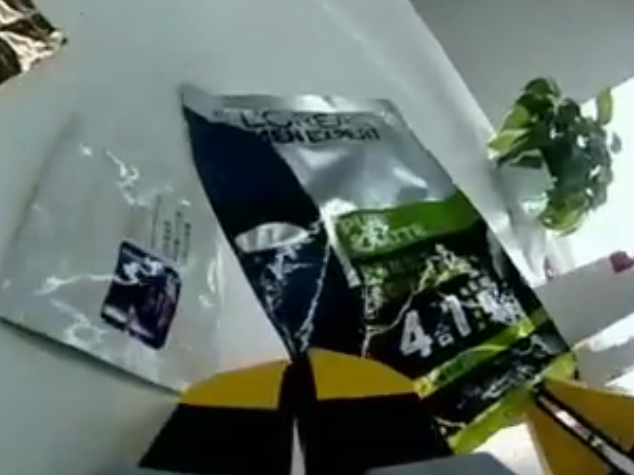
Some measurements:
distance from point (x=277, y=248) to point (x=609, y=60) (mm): 2780
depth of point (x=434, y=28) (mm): 2645
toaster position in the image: no toaster visible
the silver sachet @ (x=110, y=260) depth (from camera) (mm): 104
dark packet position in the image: (x=358, y=277)
